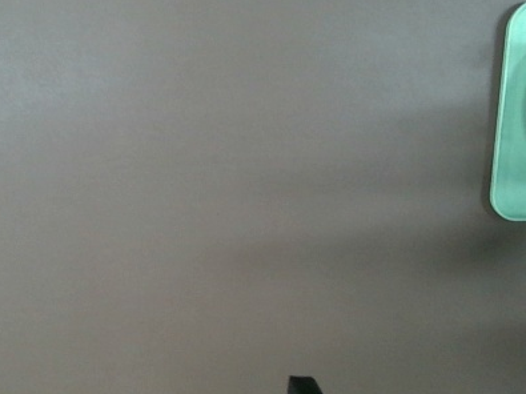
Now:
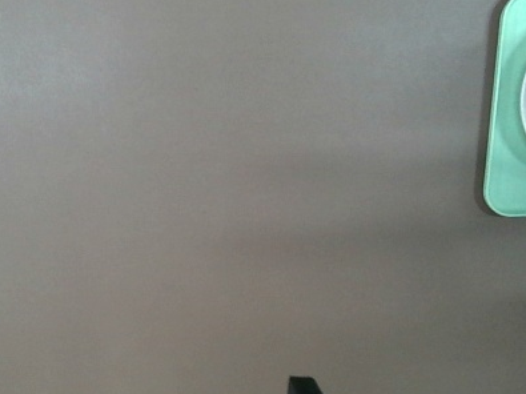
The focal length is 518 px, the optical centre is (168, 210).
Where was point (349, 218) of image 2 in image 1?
[359, 222]
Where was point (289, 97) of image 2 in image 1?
[301, 103]
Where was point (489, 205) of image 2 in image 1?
[496, 210]
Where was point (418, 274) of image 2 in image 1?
[426, 278]
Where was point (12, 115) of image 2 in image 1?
[31, 117]
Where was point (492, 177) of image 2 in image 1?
[498, 183]
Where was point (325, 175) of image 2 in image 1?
[336, 179]
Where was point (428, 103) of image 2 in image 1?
[436, 110]
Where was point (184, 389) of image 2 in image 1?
[195, 389]
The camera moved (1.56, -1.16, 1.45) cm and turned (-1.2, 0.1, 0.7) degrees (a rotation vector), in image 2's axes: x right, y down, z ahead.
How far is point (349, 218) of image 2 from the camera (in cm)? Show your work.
In image 1: (359, 222)
Lens distortion: small
Without the rotation = (359, 222) rotated by (1.2, -0.1, -0.7) degrees = (358, 209)
Disparity in x = 358 - 349 = 9 px, too small to triangulate
Estimated depth ≈ 63.8 cm
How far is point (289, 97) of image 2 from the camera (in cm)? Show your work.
In image 1: (301, 103)
Lens distortion: small
Without the rotation = (301, 103) rotated by (1.2, -0.1, -0.7) degrees = (299, 90)
Disparity in x = 299 - 289 = 10 px
Pixels from centre = 299 - 168 = 131 px
Depth = (focal length × move right - pixels from centre × move ahead) / disparity = (518 × 1.56 - 131 × 1.45) / 10 = (808.08 - 189.95) / 10 = 618.13 / 10 = 61.8 cm
